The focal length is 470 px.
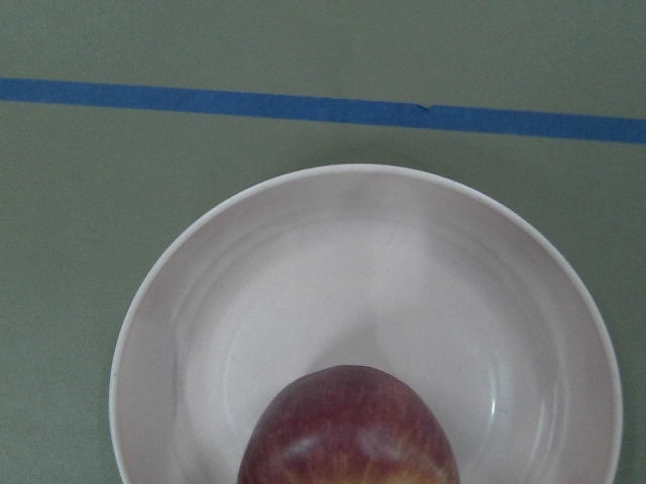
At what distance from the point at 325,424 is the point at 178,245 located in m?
0.078

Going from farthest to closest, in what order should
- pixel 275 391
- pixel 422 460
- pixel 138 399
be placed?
pixel 275 391 → pixel 138 399 → pixel 422 460

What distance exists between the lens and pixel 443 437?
0.165m

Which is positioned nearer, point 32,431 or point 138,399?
point 138,399

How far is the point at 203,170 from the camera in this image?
191mm

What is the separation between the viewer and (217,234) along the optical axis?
0.560 feet

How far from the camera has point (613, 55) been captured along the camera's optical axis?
0.178m

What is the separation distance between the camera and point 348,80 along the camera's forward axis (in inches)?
7.24

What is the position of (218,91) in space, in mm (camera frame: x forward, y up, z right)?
(187, 61, -42)

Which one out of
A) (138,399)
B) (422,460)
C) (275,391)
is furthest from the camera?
(275,391)

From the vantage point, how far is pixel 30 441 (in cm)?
20.3

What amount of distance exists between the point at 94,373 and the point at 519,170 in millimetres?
195

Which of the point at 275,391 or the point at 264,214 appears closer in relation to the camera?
the point at 264,214

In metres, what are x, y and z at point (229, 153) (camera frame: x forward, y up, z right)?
(0.189, 0.037, -0.038)

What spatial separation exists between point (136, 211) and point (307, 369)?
0.096 meters

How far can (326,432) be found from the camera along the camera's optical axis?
0.147m

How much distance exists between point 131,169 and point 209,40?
0.060 metres

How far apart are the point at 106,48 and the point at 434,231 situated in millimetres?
149

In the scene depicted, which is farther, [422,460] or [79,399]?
[79,399]

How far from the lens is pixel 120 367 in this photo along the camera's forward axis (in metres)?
0.164

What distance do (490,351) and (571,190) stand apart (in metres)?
0.071

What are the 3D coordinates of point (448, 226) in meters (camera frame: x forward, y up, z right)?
(0.178, 0.007, 0.048)

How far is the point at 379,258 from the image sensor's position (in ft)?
0.611
